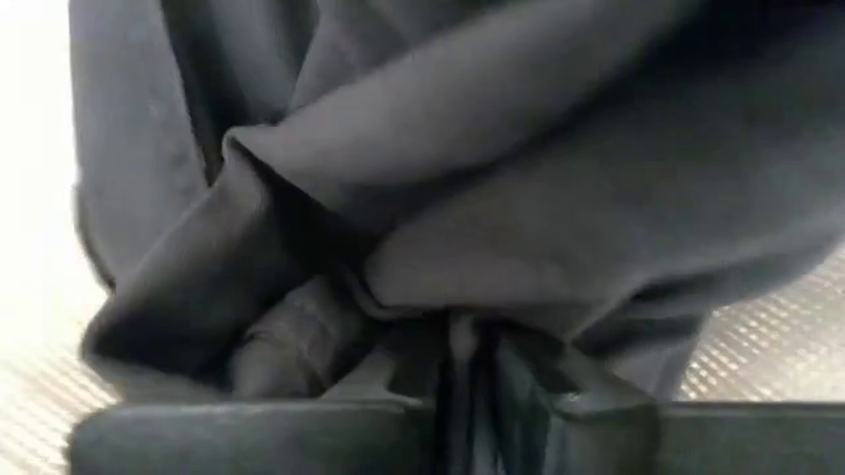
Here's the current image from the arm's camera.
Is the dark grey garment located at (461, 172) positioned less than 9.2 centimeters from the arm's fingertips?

Yes.

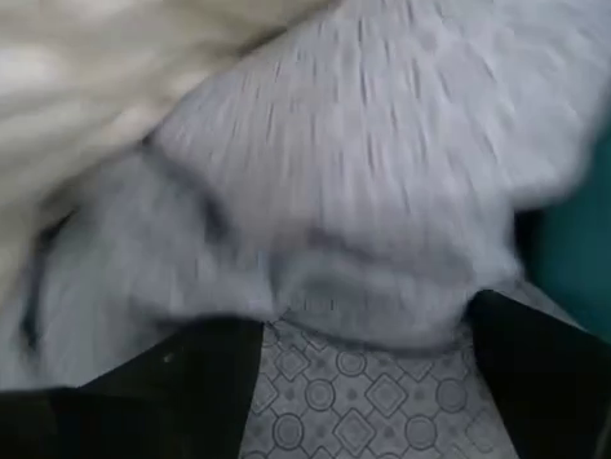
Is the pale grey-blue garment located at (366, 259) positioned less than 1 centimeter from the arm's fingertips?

No.

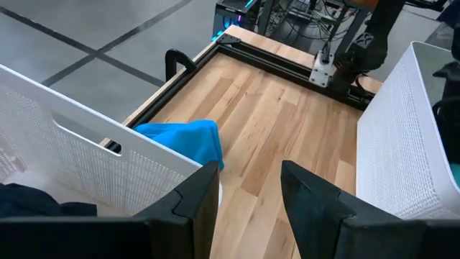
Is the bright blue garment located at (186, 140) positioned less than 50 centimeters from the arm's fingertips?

Yes.

